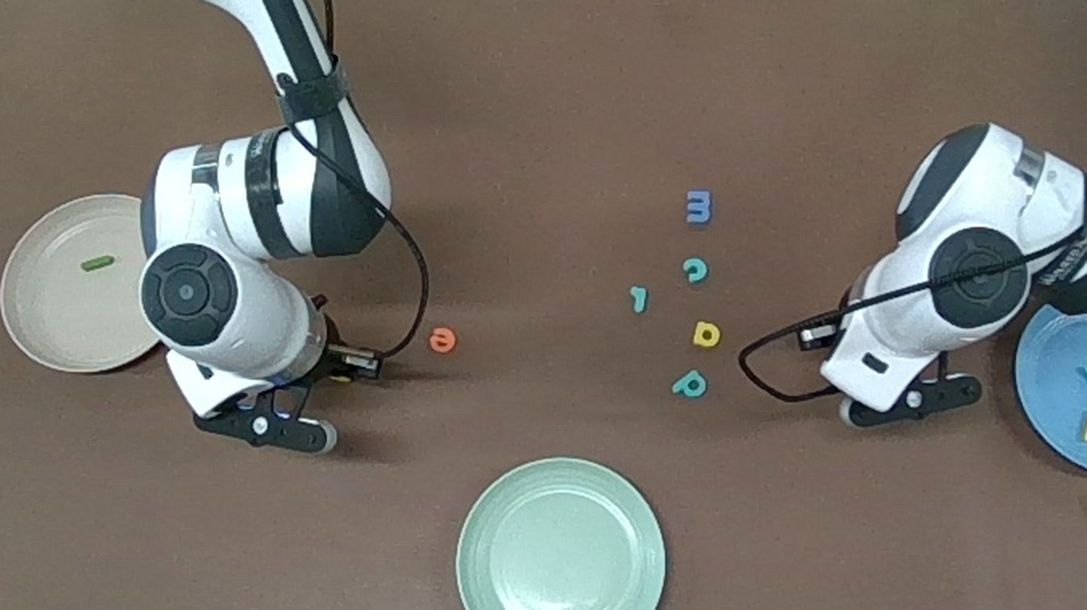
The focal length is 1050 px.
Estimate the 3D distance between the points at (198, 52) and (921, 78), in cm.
83.5
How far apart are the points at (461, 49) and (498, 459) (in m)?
0.484
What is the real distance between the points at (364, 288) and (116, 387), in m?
0.272
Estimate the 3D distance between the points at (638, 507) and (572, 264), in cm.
27.2
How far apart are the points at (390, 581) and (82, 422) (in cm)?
36.3
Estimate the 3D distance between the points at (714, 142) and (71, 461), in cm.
75.7
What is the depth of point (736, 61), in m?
1.215
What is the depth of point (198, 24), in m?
1.232
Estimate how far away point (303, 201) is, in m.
0.772
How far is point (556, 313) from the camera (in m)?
1.117
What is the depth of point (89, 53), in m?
1.221
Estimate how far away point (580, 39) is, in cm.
122.1
